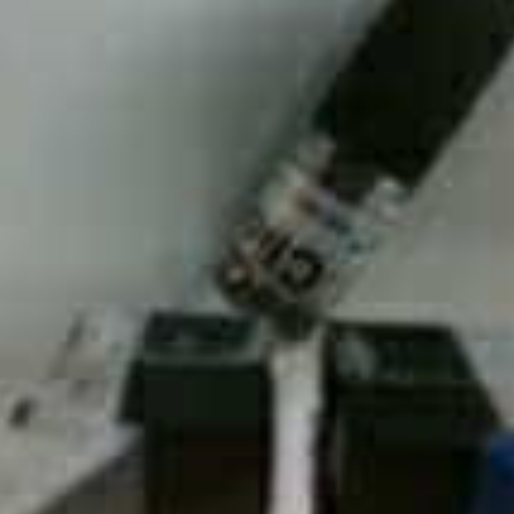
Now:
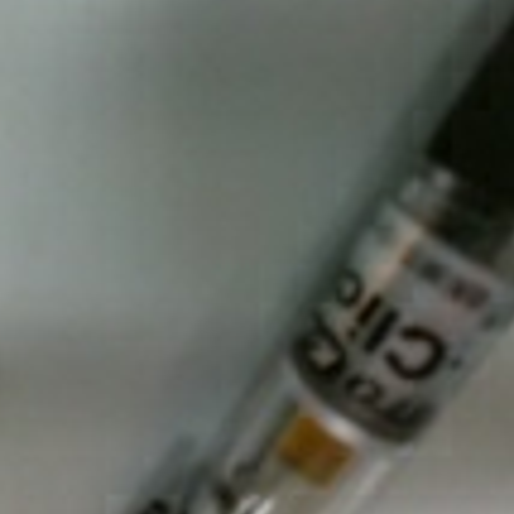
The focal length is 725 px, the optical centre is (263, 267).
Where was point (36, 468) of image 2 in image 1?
[11, 377]
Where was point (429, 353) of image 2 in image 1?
[310, 269]
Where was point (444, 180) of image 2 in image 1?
[325, 144]
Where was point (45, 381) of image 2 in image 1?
[21, 304]
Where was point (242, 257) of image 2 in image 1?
[179, 205]
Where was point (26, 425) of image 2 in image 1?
[4, 340]
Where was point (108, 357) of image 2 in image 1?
[71, 285]
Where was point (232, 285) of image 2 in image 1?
[171, 228]
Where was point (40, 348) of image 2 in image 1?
[17, 277]
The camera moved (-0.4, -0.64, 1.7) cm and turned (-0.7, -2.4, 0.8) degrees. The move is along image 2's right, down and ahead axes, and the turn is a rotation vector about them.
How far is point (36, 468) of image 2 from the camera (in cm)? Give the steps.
Match in image 1: (11, 377)
Lens distortion: small
Corrected for the turn = (11, 377) rotated by (0.7, 2.4, -0.8) degrees = (46, 370)
Disparity in y = 370 - 468 = -98 px
Pixels from centre = 370 - 267 = 103 px
Depth = (focal length * move down - pixels from centre * move ahead) / disparity = (725 * (-0.64) - 103 * 1.7) / (-98) = (-464 - 175.1) / (-98) = -639.1 / (-98) = 6.5 cm
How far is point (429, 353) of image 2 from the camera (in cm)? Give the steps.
Match in image 1: (310, 269)
Lens distortion: small
Corrected for the turn = (310, 269) rotated by (0.7, 2.4, -0.8) degrees = (341, 259)
Disparity in y = 259 - 353 = -94 px
Pixels from centre = 259 - 267 = -8 px
Depth = (focal length * move down - pixels from centre * move ahead) / disparity = (725 * (-0.64) - (-8) * 1.7) / (-94) = (-464 - (-13.6)) / (-94) = -450.4 / (-94) = 4.8 cm
